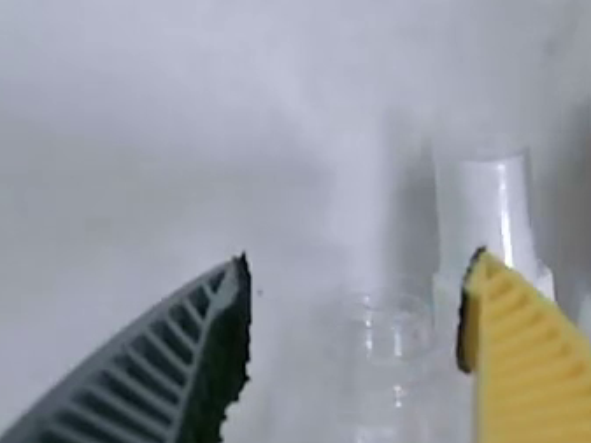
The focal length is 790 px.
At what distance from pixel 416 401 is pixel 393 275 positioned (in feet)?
0.090

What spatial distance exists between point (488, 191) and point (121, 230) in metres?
0.075

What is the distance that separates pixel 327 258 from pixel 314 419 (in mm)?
35

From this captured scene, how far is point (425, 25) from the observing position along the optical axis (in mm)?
152

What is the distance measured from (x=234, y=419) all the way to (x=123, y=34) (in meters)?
0.084

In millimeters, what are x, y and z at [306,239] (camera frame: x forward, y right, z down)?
(163, 2, 4)

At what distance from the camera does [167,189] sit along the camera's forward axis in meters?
0.162

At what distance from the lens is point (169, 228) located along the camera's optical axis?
16.4 centimetres

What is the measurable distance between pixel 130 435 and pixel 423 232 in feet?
0.270

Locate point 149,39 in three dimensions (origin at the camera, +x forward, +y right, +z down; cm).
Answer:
(15.6, -2.9, -3.6)

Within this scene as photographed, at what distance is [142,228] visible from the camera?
0.539 feet

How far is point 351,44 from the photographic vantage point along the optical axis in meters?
0.154

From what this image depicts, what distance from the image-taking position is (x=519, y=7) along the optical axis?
0.492 ft

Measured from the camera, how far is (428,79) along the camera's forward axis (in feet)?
0.505

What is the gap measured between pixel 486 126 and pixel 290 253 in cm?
4.7

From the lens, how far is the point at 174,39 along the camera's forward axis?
0.156m

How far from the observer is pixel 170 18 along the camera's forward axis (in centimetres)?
15.5

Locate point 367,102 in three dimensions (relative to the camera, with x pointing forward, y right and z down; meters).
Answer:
(0.156, 0.014, -0.024)
